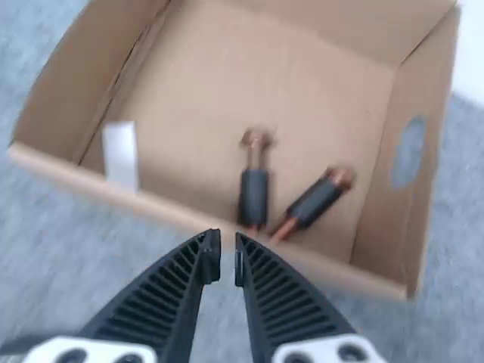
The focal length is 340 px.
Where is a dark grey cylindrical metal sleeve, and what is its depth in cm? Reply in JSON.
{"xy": [254, 181], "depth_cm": 20.9}
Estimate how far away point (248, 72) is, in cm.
24.9
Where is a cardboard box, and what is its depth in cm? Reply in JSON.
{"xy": [336, 75], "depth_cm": 26.0}
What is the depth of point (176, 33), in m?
0.247
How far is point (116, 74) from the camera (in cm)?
22.0
